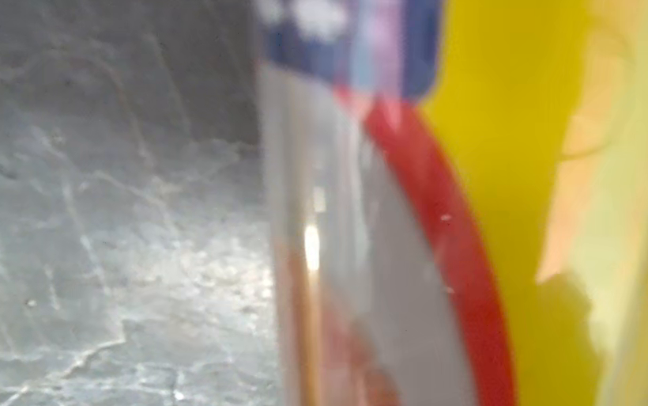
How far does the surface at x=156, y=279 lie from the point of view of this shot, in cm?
9.1
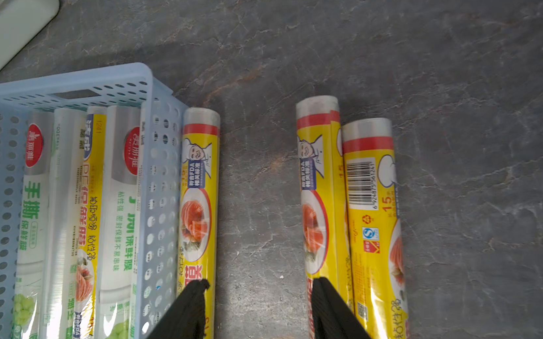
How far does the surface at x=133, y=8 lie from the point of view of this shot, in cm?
30.0
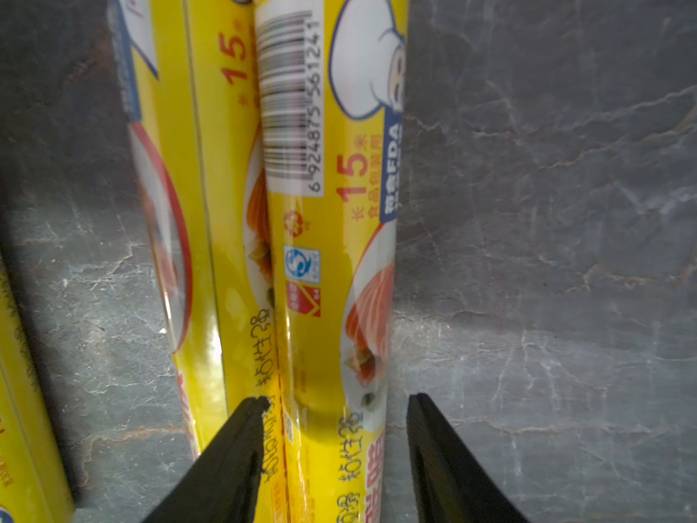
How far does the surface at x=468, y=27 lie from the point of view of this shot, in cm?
9.3
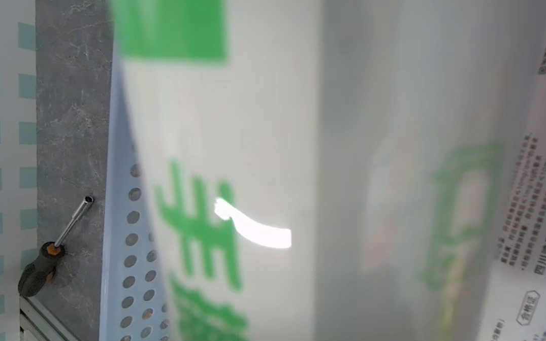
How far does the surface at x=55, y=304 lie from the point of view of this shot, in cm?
49.6
